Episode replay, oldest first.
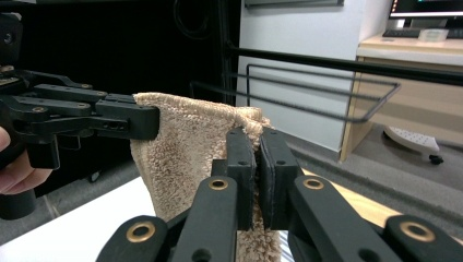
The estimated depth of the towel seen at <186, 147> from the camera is 16.4 cm.
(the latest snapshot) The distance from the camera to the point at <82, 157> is 139.9 cm.
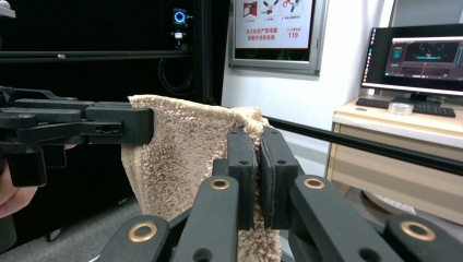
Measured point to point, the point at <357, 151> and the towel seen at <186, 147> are 130.6 cm apart.
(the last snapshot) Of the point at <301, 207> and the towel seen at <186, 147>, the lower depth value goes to the point at <301, 207>.
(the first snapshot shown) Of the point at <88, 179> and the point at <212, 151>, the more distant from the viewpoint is the point at <88, 179>.
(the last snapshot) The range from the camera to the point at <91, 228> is 144.7 cm.
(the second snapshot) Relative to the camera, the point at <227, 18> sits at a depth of 133.7 cm.
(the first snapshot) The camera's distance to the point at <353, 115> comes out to 137.2 cm.
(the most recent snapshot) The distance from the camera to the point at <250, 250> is 9.7 cm.
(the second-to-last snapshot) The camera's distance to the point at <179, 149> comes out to 16.6 cm.
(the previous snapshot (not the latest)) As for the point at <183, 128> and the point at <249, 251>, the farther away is the point at <183, 128>.
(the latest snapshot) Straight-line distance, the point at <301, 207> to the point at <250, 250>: 4.3 cm.
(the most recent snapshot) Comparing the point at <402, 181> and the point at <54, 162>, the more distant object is the point at <402, 181>.
